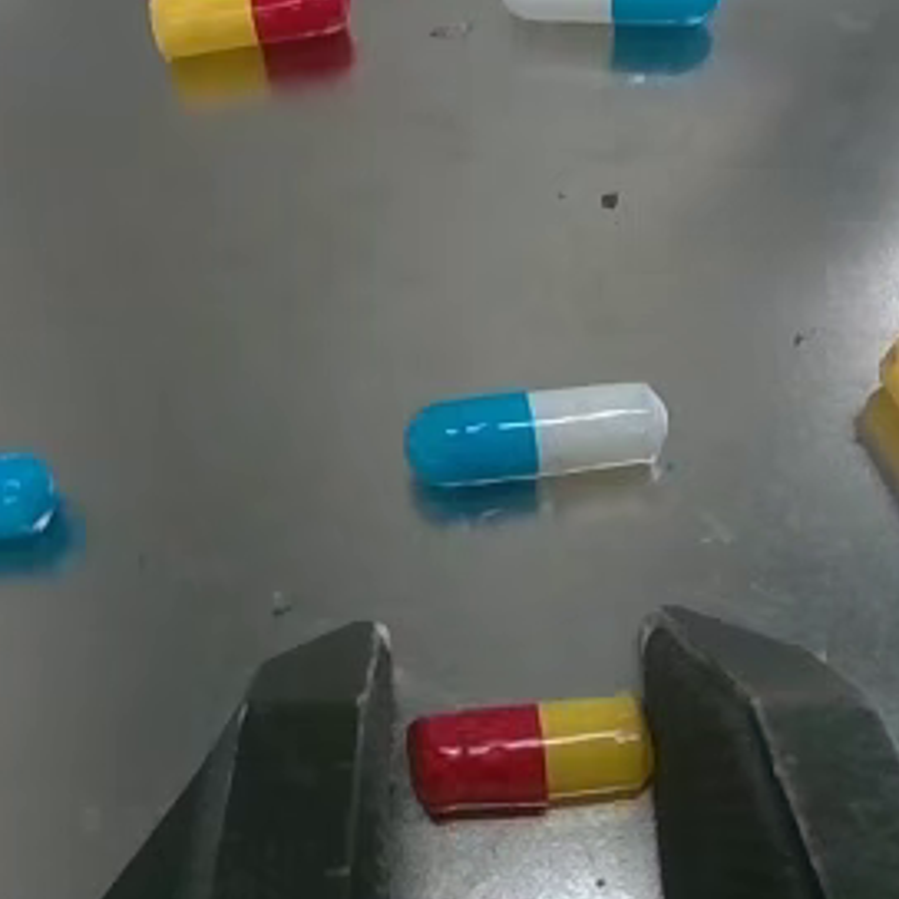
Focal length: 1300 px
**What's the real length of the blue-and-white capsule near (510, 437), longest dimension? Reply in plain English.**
End to end, the blue-and-white capsule near (510, 437) spans about 2.2 cm.

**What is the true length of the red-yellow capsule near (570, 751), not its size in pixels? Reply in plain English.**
The longest visible dimension of the red-yellow capsule near (570, 751) is 1.8 cm.

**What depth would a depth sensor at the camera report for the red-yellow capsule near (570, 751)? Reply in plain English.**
Looking through the camera, the red-yellow capsule near (570, 751) is about 9.7 cm away.

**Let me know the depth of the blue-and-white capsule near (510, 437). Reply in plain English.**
The camera sees the blue-and-white capsule near (510, 437) at a depth of 10.9 cm.

